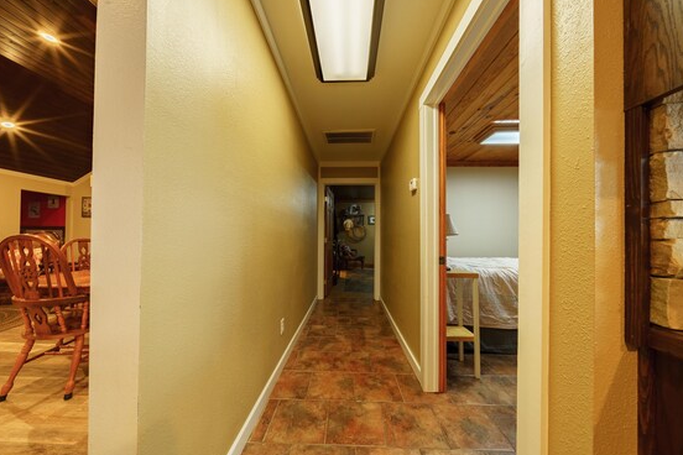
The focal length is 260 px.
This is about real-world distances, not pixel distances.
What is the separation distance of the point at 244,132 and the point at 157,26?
1.97ft

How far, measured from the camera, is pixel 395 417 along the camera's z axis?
1.50m

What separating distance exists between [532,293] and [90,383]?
4.05 ft

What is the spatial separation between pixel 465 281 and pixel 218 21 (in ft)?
8.18

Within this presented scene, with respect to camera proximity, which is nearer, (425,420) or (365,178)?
(425,420)

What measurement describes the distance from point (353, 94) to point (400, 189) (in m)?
1.02

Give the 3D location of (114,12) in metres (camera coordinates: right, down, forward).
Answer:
(-0.62, -0.58, 0.71)

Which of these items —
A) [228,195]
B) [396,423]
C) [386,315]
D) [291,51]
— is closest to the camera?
[228,195]

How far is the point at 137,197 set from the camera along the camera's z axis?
26.9 inches

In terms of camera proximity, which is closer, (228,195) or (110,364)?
(110,364)

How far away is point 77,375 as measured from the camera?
192 centimetres

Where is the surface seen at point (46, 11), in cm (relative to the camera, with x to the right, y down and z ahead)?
(-204, -149, 181)

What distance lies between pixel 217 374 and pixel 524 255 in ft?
4.00

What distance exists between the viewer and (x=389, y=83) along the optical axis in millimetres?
2219

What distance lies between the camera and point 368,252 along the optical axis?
28.7 feet

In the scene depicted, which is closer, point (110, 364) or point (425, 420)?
point (110, 364)

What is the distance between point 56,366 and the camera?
2.05 m

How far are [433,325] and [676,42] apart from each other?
5.33 ft

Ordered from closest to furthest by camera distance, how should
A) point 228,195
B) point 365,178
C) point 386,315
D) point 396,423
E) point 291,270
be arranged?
point 228,195 → point 396,423 → point 291,270 → point 386,315 → point 365,178

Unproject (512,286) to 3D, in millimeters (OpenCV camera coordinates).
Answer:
(1556, 539, 2316)

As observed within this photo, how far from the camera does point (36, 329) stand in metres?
1.63

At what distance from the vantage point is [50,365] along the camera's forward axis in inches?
81.3

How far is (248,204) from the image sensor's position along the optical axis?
1380 millimetres
